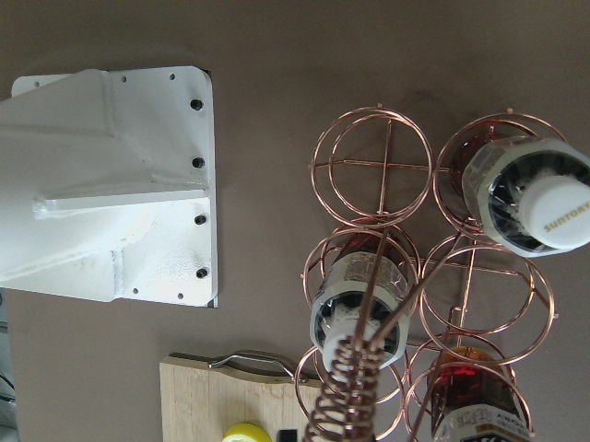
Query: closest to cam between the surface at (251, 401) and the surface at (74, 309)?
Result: The surface at (251, 401).
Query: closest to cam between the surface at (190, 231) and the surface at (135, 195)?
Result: The surface at (135, 195).
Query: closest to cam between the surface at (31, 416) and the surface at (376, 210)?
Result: The surface at (376, 210).
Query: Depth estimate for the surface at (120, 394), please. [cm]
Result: 55.5 centimetres.
